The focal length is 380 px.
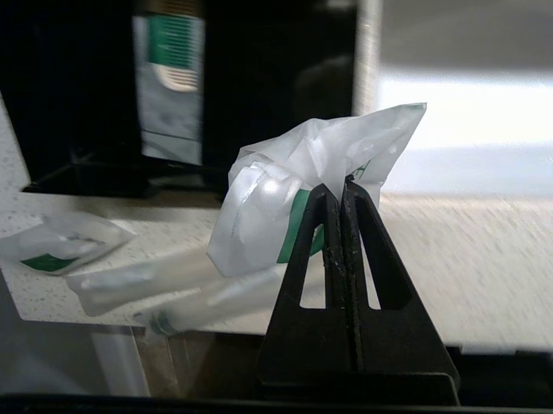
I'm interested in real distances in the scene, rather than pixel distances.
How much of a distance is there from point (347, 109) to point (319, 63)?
0.106 feet

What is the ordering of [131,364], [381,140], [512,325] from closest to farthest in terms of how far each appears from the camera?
[381,140], [512,325], [131,364]

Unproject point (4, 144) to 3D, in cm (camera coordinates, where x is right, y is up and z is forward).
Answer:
(-20.1, 4.7, 29.2)

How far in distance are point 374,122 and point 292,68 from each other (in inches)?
4.55

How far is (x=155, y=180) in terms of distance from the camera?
263 millimetres

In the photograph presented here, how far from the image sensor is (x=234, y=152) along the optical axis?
25.7cm

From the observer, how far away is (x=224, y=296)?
0.308 m

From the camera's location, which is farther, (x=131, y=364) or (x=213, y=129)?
(x=131, y=364)

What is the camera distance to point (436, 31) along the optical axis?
31.9 centimetres

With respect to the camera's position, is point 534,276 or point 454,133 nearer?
point 534,276

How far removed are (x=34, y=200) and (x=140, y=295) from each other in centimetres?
11.1

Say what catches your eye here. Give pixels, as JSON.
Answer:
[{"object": "crumpled clear-wrapped sachet", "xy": [307, 184]}]

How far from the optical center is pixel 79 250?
0.957 feet

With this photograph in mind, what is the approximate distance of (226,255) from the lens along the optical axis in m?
0.148

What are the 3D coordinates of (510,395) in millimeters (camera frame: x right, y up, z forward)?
(271, -219, 404)

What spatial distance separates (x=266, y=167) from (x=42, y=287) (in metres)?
0.303

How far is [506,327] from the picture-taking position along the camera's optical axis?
28.7 centimetres

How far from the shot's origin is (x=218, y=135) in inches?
9.98
